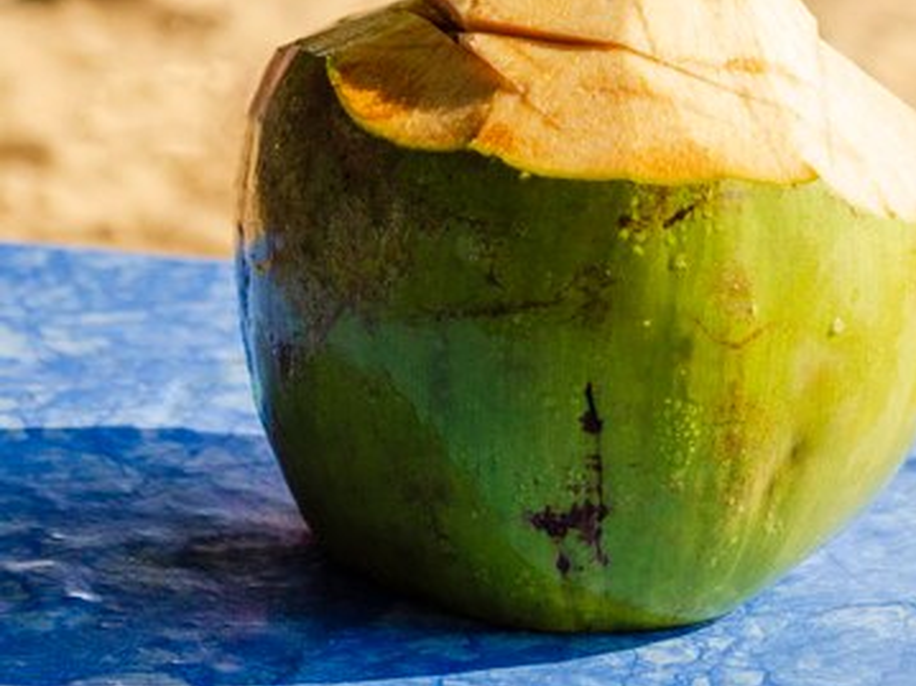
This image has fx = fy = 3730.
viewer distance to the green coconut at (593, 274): 82 centimeters
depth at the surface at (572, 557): 85 centimeters
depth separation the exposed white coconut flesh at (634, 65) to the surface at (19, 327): 22 centimeters
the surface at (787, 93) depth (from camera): 85 centimeters
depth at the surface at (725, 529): 85 centimeters
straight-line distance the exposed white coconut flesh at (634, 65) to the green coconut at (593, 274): 5 centimeters
